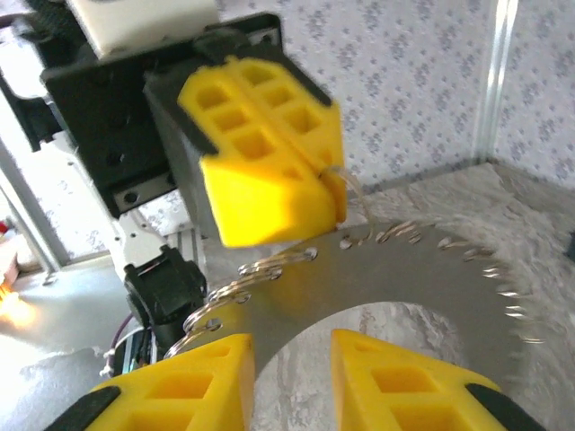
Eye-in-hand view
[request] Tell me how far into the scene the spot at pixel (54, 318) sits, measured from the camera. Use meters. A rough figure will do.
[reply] Close to 0.58 meters.
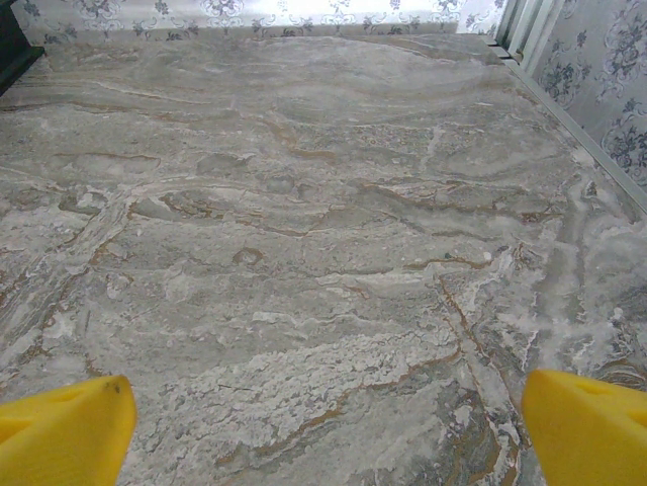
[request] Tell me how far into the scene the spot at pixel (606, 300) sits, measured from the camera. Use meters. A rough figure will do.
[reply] Close to 0.19 meters.
